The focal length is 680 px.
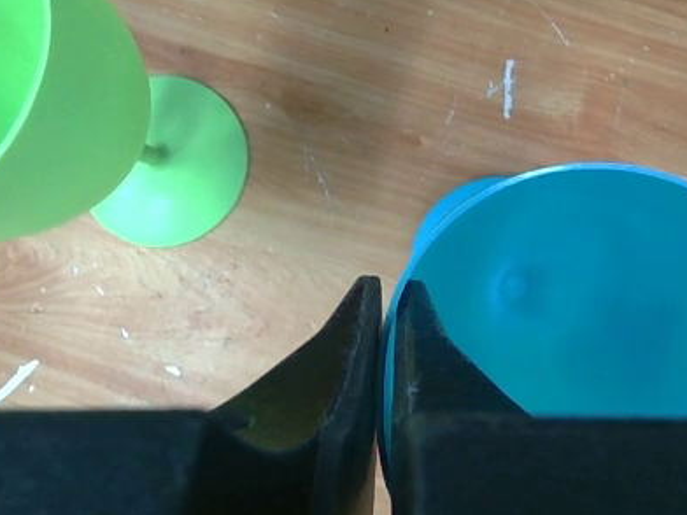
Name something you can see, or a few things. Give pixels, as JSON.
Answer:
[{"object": "blue wine glass", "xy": [628, 303]}]

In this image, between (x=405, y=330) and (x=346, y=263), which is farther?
(x=346, y=263)

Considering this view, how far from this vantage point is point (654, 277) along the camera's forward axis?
0.147m

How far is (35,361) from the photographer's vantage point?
0.309 metres

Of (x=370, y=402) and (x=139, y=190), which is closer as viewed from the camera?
(x=370, y=402)

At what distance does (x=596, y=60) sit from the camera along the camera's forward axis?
0.282 metres

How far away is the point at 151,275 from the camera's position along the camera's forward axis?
0.304 meters

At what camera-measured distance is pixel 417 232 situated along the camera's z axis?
11.44 inches

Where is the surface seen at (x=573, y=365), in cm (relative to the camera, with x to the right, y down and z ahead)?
(5.7, 2.7, 16.5)

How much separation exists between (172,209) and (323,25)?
4.06 inches

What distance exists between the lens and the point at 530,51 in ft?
0.937

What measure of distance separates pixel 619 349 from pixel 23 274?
9.97 inches

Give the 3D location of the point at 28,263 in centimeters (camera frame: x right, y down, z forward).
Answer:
(-13.4, 0.2, 31.0)

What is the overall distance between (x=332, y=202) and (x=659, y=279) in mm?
170

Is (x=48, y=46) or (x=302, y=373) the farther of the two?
(x=48, y=46)

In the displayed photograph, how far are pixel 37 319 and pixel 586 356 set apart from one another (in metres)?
0.239

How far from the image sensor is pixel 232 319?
11.79 inches

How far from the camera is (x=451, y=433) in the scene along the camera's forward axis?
0.033 meters
